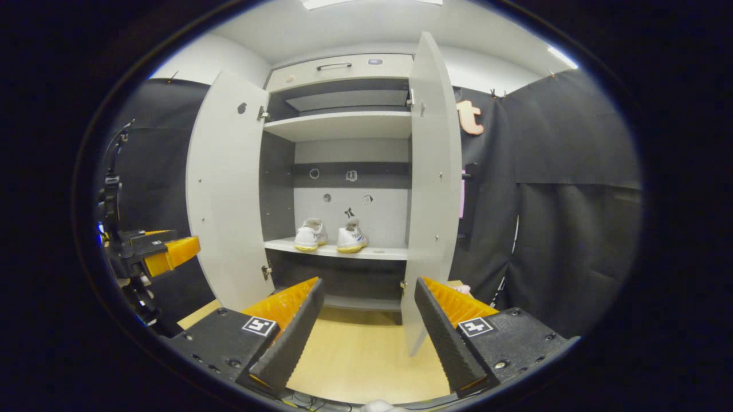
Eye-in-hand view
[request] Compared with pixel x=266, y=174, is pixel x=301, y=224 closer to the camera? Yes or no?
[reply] no
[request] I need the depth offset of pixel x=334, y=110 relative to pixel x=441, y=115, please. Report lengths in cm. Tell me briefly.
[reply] Pixel x=334, y=110 sits deeper in the scene than pixel x=441, y=115, by 48.7 centimeters.
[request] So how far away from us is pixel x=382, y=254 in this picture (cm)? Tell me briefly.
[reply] The depth of pixel x=382, y=254 is 48.1 centimeters.
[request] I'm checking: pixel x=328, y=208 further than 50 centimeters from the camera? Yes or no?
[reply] yes
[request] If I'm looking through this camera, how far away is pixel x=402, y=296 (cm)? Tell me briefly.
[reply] The depth of pixel x=402, y=296 is 50.8 centimeters.
